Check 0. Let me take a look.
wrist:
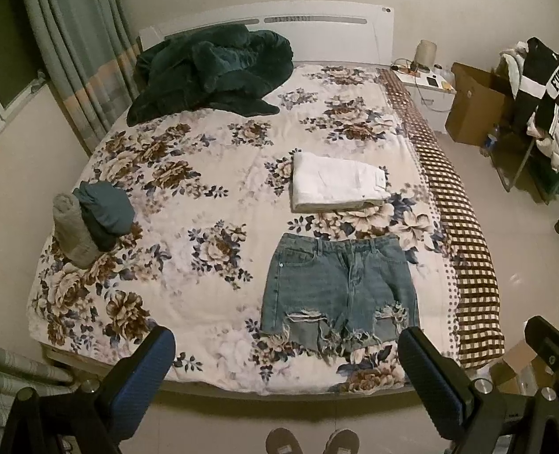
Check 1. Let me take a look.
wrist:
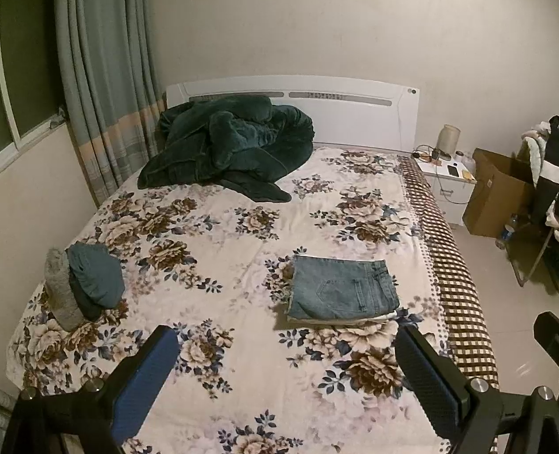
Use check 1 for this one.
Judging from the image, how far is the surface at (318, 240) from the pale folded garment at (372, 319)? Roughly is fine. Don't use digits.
forty-two centimetres

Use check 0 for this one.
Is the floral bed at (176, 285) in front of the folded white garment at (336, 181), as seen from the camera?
yep

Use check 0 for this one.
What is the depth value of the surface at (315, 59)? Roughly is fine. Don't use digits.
one hundred seventy-five centimetres

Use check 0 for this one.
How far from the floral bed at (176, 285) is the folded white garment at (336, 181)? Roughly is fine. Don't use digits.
sixty-three centimetres

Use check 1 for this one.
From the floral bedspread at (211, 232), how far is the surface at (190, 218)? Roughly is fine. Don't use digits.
sixteen centimetres

